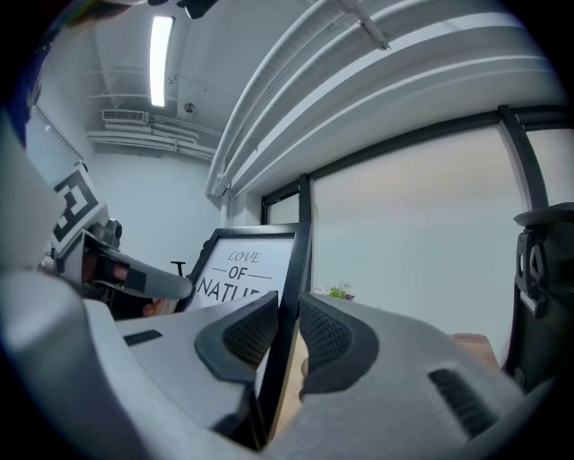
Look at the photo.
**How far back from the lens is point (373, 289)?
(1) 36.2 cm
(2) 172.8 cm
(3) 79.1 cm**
(3) 79.1 cm

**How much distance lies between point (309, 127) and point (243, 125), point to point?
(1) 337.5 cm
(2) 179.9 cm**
(2) 179.9 cm

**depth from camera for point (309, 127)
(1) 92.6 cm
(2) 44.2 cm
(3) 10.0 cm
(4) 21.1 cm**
(1) 92.6 cm

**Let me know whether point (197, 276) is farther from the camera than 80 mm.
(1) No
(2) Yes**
(2) Yes

